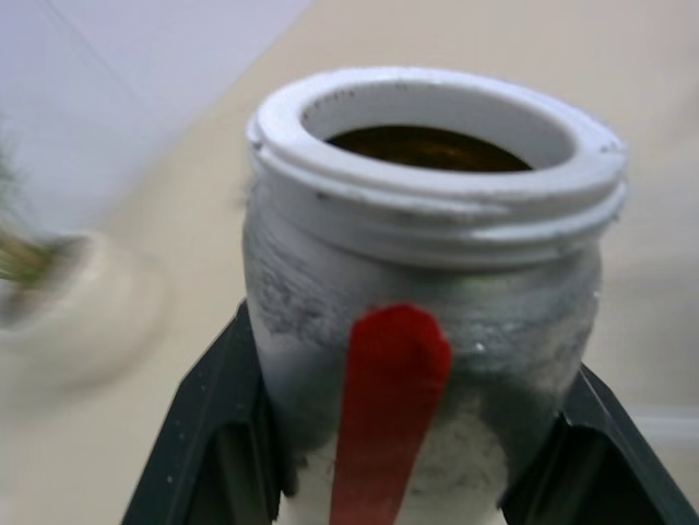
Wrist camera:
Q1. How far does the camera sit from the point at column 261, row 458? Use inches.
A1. 2.4 in

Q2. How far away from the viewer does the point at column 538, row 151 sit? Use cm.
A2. 6.0 cm

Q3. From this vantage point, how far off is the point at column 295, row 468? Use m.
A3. 0.064 m

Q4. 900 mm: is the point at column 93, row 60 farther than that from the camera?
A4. no

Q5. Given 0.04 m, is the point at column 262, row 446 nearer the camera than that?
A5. no

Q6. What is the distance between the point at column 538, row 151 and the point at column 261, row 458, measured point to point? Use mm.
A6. 59 mm

